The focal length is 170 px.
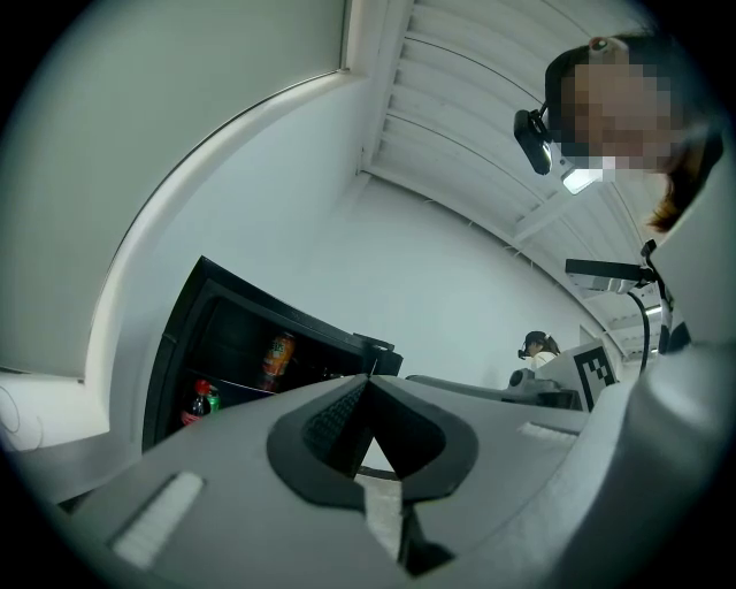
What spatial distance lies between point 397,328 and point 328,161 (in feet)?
4.46

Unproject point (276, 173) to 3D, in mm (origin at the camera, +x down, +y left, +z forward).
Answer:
(-536, 420, 647)

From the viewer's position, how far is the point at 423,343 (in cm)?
139.3

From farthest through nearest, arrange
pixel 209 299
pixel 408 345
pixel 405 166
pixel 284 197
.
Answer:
pixel 405 166
pixel 408 345
pixel 284 197
pixel 209 299

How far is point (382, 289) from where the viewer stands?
1451 mm

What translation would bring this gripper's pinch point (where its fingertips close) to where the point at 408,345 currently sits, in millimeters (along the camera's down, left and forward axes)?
(395, -315, 1255)

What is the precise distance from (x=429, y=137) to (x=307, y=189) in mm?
1300

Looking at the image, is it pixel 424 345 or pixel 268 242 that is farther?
pixel 424 345

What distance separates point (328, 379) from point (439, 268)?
1.53m

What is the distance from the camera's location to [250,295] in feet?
0.69

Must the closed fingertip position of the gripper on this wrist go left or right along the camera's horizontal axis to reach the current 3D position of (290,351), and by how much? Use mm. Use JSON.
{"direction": "left", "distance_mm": 209}

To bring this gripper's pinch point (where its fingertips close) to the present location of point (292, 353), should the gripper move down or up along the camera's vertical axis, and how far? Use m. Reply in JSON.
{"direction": "down", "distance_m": 0.111}

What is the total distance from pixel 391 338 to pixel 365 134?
189.7cm

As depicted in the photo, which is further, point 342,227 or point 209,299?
point 342,227

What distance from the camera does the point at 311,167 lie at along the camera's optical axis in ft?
2.89

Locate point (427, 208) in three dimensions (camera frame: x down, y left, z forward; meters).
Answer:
(-0.926, -0.652, 1.799)

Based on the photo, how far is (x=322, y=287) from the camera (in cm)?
136.8

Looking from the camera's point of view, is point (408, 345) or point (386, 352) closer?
point (386, 352)

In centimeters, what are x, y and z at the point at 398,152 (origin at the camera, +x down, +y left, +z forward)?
(-147.1, -31.0, 154.7)

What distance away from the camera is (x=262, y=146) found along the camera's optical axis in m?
0.49

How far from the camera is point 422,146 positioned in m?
1.40

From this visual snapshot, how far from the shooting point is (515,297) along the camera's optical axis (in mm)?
1714

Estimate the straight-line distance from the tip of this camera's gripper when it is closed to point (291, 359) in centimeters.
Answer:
40.2

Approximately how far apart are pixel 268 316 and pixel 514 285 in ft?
8.02

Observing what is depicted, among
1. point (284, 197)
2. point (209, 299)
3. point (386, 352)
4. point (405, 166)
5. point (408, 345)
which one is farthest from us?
point (405, 166)

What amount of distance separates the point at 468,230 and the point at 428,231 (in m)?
0.57

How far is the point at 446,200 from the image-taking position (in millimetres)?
1744
